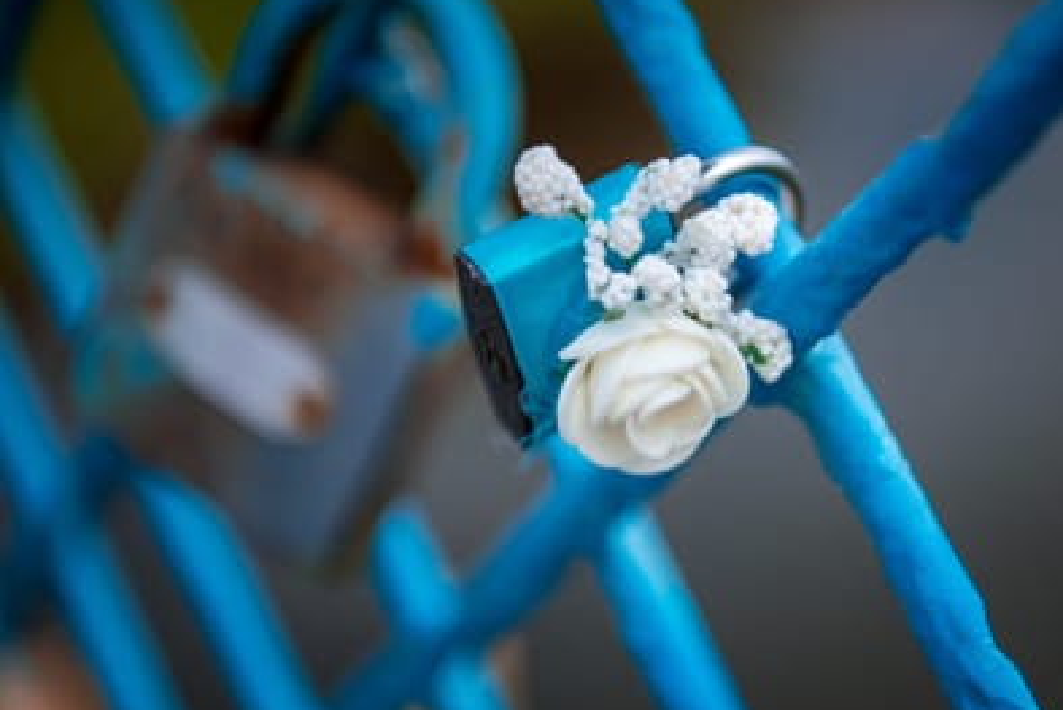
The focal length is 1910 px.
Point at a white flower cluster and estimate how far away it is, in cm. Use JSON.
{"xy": [675, 260], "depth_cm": 20.1}
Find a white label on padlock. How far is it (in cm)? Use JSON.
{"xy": [236, 355], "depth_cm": 29.7}
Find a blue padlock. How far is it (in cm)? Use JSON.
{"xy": [295, 287], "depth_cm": 29.4}
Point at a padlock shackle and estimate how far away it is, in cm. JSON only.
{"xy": [403, 101], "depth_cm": 29.5}
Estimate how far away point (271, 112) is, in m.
0.31
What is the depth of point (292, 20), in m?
0.30
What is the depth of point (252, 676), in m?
0.34
